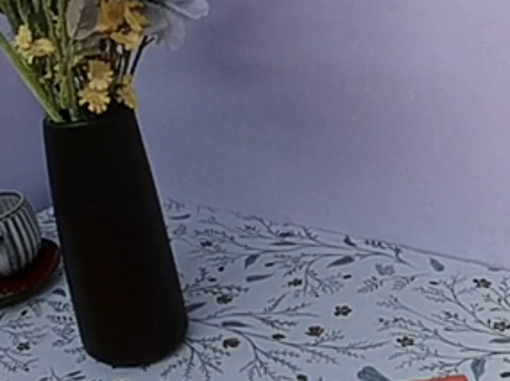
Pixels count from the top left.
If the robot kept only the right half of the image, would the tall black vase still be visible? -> no
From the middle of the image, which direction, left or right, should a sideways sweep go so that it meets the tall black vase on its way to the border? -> left
